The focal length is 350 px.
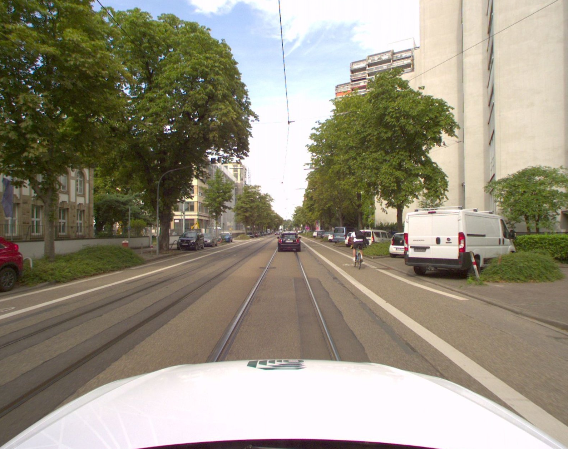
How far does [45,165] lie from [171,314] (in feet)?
31.4

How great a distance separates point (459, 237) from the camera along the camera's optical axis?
431 inches

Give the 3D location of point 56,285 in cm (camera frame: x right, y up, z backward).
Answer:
(-739, -194, -1092)

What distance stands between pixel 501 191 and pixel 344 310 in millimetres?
16560

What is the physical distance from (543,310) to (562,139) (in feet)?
63.0

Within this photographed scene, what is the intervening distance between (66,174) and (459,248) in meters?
14.3

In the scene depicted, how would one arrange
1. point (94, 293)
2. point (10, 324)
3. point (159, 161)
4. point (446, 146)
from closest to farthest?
point (10, 324) < point (94, 293) < point (159, 161) < point (446, 146)

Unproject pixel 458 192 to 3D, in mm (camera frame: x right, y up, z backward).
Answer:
(17069, 3068, -34795)

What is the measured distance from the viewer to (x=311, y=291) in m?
8.61

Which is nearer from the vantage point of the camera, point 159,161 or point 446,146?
point 159,161

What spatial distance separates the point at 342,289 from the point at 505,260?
5602mm

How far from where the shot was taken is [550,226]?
18.0 meters

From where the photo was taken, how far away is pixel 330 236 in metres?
45.6

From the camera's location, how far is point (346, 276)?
11.9 metres

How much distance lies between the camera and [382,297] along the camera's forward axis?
26.8 feet

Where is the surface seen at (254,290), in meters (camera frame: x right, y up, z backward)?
(-0.78, -1.66, -8.74)

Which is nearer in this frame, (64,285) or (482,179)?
(64,285)

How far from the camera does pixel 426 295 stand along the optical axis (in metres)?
8.55

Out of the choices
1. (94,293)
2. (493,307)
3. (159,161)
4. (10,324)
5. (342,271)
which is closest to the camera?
(10,324)

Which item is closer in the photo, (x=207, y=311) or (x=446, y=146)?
(x=207, y=311)

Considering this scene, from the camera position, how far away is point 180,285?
9.75 metres

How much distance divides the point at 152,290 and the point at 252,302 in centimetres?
317

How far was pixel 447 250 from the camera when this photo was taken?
1122 cm
